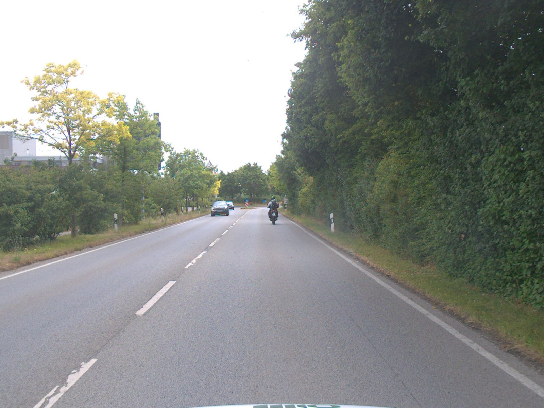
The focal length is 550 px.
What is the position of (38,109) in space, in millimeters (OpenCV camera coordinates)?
(-9445, -3628, 22088)

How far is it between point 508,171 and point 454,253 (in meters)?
2.93

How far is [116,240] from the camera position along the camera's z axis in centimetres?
2176

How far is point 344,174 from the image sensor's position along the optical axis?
22.3 m

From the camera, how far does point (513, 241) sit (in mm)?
8276

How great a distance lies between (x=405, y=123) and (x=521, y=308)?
4.86 metres

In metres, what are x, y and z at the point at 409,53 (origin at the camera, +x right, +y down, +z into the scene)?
(2.40, -2.49, 9.59)

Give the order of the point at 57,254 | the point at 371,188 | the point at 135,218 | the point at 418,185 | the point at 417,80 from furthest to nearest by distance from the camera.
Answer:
the point at 135,218, the point at 371,188, the point at 57,254, the point at 418,185, the point at 417,80

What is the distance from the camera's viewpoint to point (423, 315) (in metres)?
7.42

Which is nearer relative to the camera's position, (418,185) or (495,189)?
(495,189)

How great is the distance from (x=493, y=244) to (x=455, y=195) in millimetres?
1376

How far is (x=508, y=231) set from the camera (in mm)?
8377

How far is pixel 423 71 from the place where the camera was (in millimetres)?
10032

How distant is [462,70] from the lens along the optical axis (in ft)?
28.1

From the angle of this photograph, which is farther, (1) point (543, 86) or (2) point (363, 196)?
(2) point (363, 196)

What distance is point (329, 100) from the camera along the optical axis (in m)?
20.8

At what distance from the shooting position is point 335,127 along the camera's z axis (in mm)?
20013

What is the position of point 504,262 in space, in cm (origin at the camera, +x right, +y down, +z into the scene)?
(363, 88, 859)

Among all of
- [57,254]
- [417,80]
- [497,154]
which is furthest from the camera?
[57,254]

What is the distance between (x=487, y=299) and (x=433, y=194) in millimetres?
3403

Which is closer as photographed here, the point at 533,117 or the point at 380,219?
the point at 533,117

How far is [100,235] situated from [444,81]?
17528 mm

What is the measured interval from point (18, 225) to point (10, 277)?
5.87 meters
